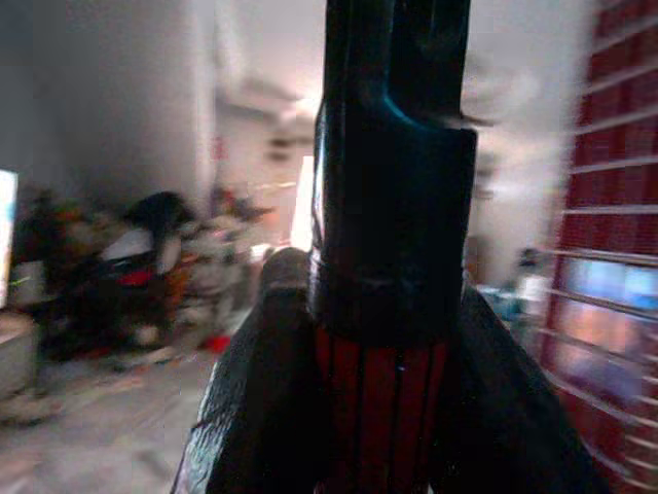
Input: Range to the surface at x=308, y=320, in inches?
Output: 2.4
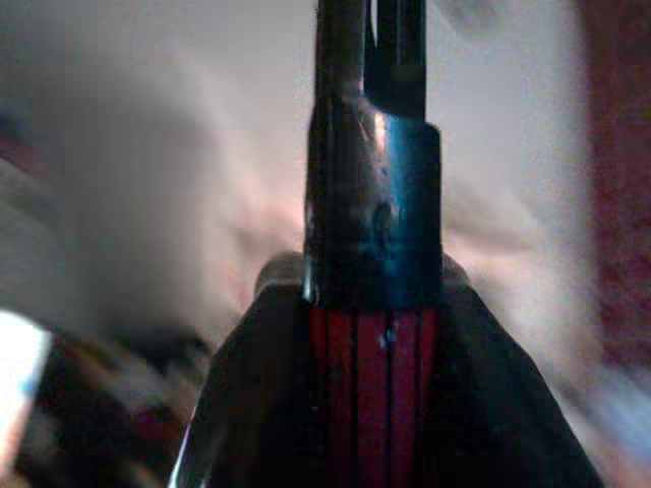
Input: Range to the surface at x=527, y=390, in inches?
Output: 2.2
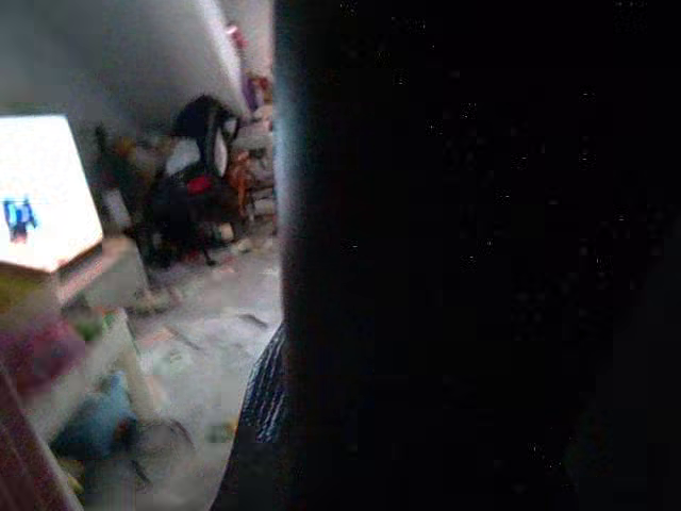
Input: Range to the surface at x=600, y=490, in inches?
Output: 2.7
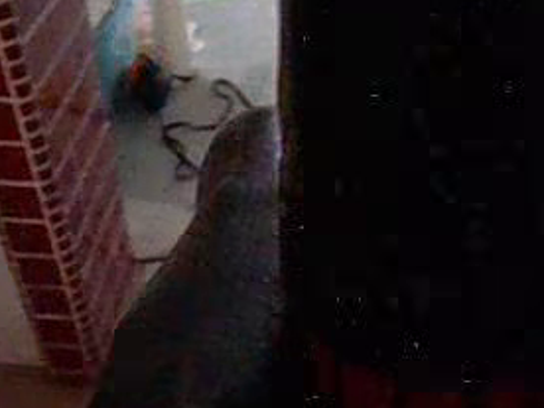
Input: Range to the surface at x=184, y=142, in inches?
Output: 48.8
